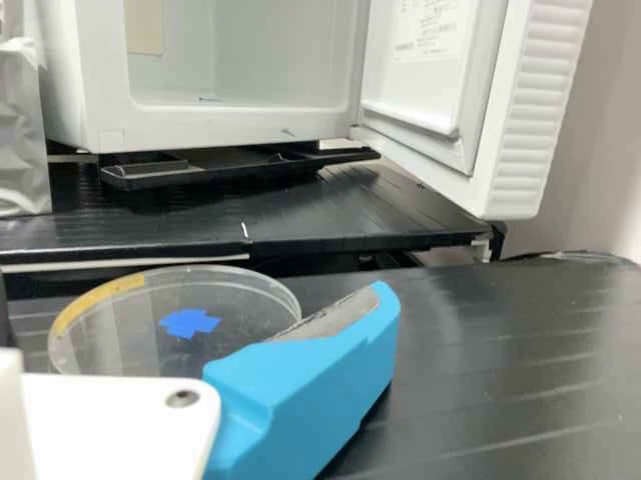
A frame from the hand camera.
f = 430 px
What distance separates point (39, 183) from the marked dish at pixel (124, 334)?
8.1 in.

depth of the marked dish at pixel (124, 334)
6.8 in.

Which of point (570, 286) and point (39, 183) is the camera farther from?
Point (39, 183).

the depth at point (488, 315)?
8.1 in.

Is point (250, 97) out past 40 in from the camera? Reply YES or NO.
NO.

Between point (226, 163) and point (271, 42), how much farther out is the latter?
6.4 in.

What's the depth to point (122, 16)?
12.6 in.

